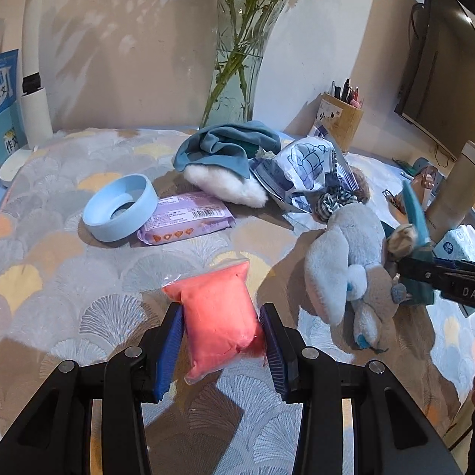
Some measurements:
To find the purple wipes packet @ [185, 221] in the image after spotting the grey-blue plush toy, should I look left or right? Left.
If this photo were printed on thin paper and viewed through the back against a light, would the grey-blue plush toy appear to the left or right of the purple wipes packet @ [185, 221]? Left.
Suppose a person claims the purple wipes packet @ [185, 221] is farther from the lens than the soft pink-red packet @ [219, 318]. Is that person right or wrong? Right.
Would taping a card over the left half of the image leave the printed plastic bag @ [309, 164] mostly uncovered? Yes.
